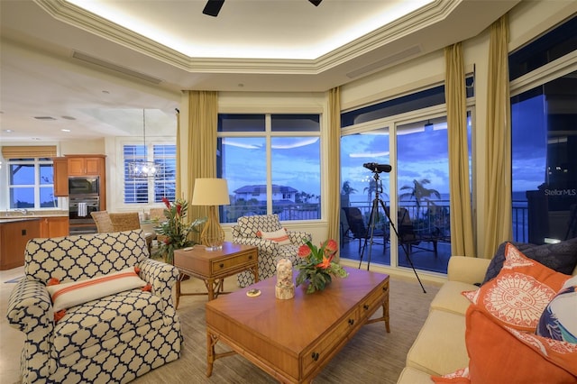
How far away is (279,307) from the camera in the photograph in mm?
1489

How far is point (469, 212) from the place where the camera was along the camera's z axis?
9.23 ft

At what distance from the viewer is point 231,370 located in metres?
1.63

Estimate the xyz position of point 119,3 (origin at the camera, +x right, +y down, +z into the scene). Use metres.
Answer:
(-1.71, -1.91, 2.48)

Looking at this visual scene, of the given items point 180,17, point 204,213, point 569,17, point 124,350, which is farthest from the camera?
point 204,213

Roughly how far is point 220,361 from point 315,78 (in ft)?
11.7

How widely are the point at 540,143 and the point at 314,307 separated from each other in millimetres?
2658

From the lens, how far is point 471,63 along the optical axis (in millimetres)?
2883

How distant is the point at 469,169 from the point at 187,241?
3.49 m

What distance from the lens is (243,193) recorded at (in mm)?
4438

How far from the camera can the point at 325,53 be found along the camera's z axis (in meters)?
3.41

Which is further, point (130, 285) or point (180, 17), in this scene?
point (180, 17)

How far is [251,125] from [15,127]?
526 cm

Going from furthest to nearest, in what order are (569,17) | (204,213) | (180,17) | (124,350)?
(204,213), (180,17), (569,17), (124,350)

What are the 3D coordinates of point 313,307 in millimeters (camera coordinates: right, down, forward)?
(151, 705, 1495)

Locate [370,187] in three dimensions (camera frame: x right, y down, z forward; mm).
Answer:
(1315, -79, 3918)

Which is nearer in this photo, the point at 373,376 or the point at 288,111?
the point at 373,376

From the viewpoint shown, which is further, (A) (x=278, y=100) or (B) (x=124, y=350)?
(A) (x=278, y=100)

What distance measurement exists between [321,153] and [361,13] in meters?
2.13

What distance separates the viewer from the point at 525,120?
246cm

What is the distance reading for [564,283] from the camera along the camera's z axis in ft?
3.71

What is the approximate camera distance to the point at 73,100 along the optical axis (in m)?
3.97

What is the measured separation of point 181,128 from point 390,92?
333 cm
